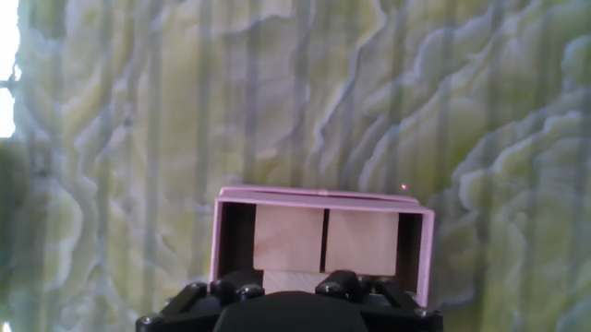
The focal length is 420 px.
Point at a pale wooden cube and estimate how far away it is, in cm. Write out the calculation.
Pixel: (362, 236)
Opposite edges: (327, 240), (396, 244)
Span in the image = √((396 − 327)² + (244 − 240)²) = 69 px
Actual span ≈ 4.8 cm
Distance = focal length × actual span ÷ span in the image = 420 × 4.8 ÷ 69 = 29.2 cm
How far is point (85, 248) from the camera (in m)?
0.350
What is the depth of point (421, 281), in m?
0.284
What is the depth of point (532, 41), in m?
0.345
